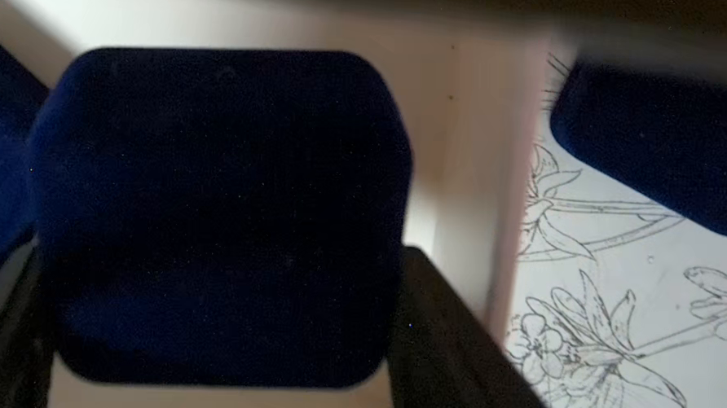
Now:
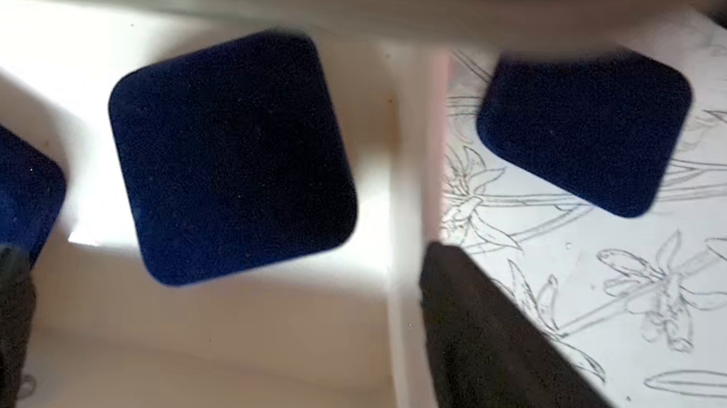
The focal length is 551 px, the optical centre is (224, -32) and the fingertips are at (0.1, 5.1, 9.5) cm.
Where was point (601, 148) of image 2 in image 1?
[700, 157]
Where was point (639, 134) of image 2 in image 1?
out of view
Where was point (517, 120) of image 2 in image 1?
[598, 120]
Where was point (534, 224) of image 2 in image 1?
[612, 233]
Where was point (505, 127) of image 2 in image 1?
[584, 126]
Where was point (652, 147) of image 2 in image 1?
out of view
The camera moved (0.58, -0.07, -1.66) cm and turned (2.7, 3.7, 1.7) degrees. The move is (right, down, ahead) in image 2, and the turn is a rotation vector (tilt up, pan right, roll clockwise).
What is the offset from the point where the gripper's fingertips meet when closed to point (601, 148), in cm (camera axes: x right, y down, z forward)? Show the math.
Match in image 1: (700, 157)
Lens distortion: small
Corrected for the turn = (700, 157) rotated by (-2.7, -3.7, -1.7) degrees = (654, 163)
Parallax in x = 654 − 601 = 53 px
Pixels from centre = 654 − 224 = 430 px
Depth = (focal length × move right − pixels from centre × move ahead) / parallax = (551 × 0.58 − 430 × (-1.66)) / 53 = (319.58 − (-713.8)) / 53 = 1033.38 / 53 = 19.5 cm
Right of the camera ≈ 13.4 cm
Down from the camera ≈ 5.9 cm
From the fingertips = (right, down, depth) − fingertips = (13.4, 5.9, 19.5) − (0.1, 5.1, 9.5) = (13.3, 0.8, 10.0) cm
Between the fingers? no
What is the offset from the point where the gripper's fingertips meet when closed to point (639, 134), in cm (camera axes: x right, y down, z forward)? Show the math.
Match in image 1: out of view, so can't triangulate
Estimated depth ≈ 19.2 cm
Right of the camera ≈ 14.5 cm
Down from the camera ≈ 5.4 cm
From the fingertips = (right, down, depth) − fingertips = (14.5, 5.4, 19.2) − (0.1, 5.1, 9.5) = (14.4, 0.3, 9.7) cm
Between the fingers? no
